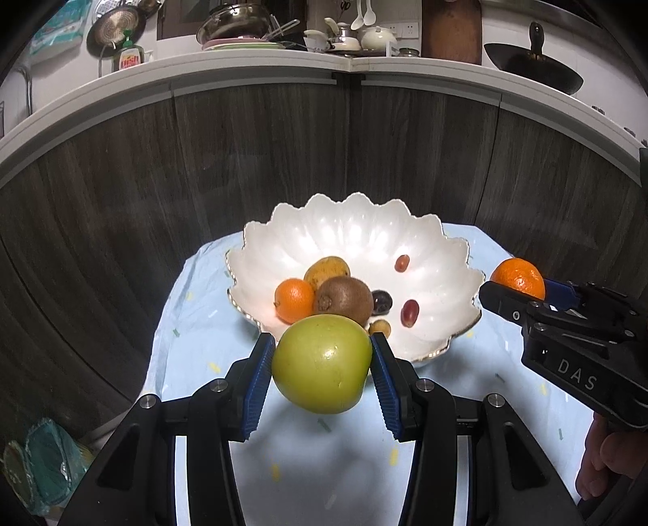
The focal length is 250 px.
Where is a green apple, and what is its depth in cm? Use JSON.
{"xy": [322, 355], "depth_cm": 9.2}
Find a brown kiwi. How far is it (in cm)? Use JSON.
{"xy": [345, 296], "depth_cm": 21.9}
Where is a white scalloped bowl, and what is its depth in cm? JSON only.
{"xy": [367, 234], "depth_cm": 36.4}
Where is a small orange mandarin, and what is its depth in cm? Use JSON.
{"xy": [518, 274], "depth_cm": 12.0}
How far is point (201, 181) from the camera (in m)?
0.403
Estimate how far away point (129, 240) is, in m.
0.347
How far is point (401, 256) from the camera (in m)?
0.328
